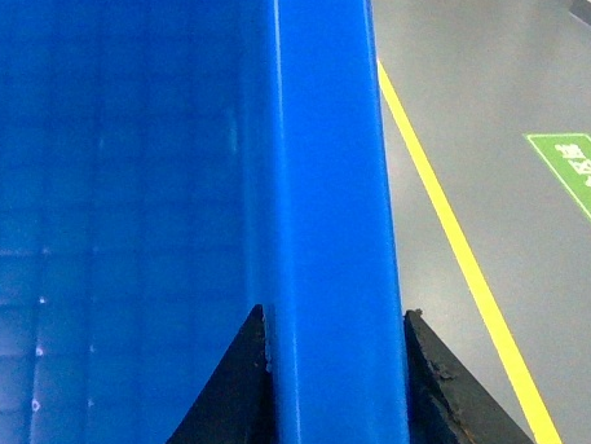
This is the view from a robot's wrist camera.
Looking through the camera, pixel [300, 105] is about 7.8cm away.
Pixel [386, 355] lies at roughly 7.1cm from the camera.
Looking through the camera, pixel [39, 395] is about 20.7cm away.
Of pixel [534, 388] and pixel [220, 111], the one in front from the camera's view is pixel [220, 111].
The distance from the camera to pixel [371, 435] is 6.8cm.
Pixel [100, 214] lies at roughly 22.6cm from the camera.
